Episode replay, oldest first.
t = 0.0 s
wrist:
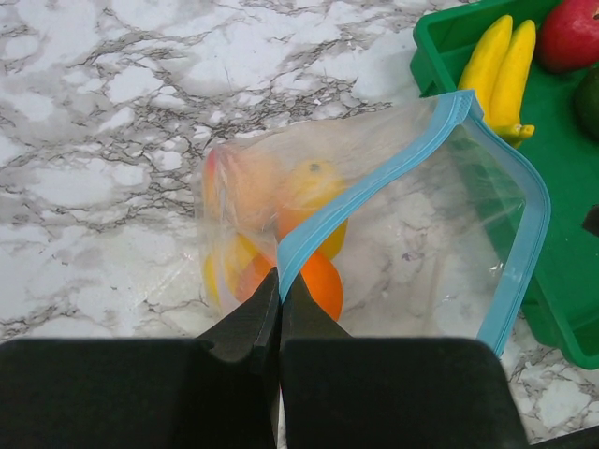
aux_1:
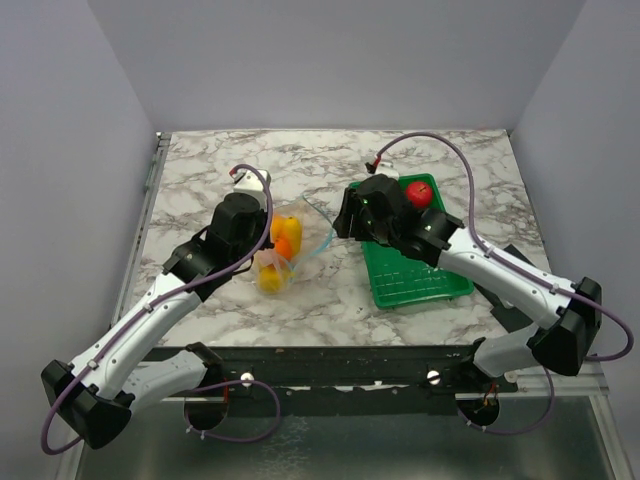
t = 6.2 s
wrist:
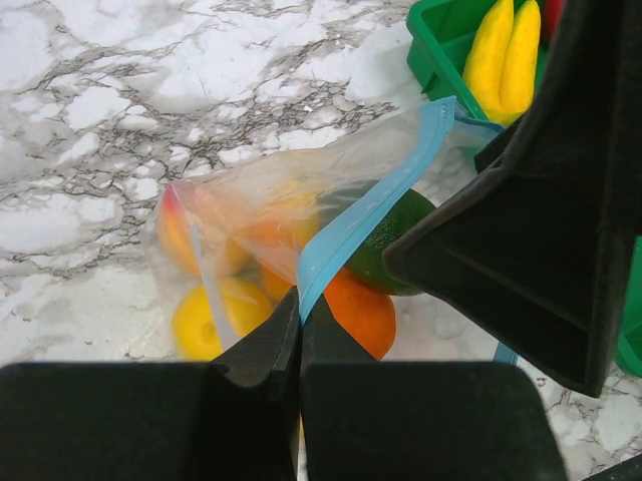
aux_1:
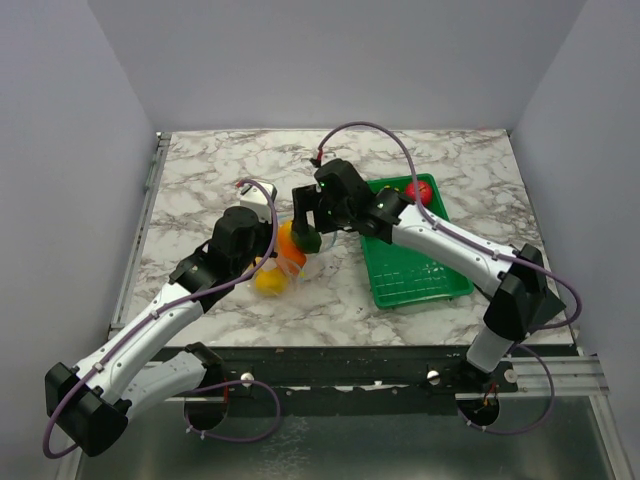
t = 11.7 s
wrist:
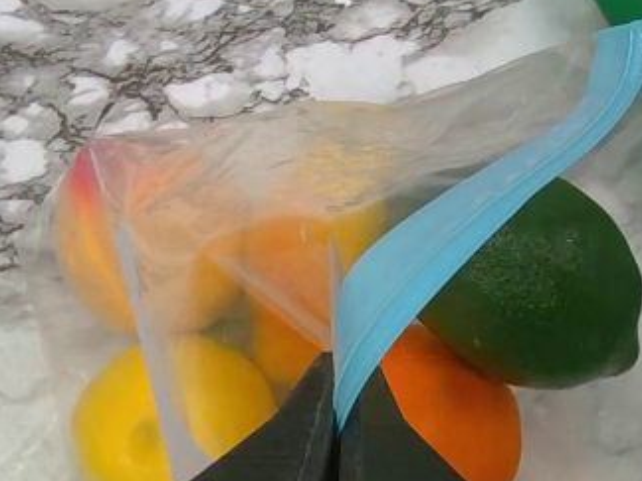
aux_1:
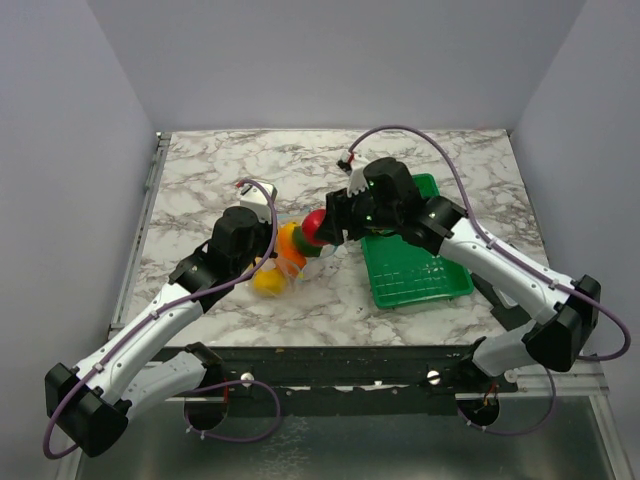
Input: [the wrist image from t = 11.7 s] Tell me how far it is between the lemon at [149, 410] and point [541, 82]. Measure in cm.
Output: As the crow flies, the lemon at [149, 410] to point [541, 82] is 23.6 cm.
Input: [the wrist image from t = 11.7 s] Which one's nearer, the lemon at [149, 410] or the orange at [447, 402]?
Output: From the camera's viewpoint, the closer of the lemon at [149, 410] and the orange at [447, 402] is the orange.
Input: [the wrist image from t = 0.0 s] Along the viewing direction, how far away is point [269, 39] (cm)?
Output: Point [269, 39] sits 42.1 cm from the camera.
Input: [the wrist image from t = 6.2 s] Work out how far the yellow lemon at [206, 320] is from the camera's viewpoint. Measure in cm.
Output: The yellow lemon at [206, 320] has a depth from the camera of 29.6 cm.
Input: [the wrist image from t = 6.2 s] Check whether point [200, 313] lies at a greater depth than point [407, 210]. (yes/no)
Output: yes
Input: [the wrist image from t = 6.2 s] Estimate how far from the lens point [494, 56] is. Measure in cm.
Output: Relative to the camera, point [494, 56] sits at a depth of 38.0 cm.
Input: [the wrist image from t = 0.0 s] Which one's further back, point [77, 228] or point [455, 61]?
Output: In terms of distance to the camera, between point [77, 228] and point [455, 61] the larger belongs to point [455, 61].
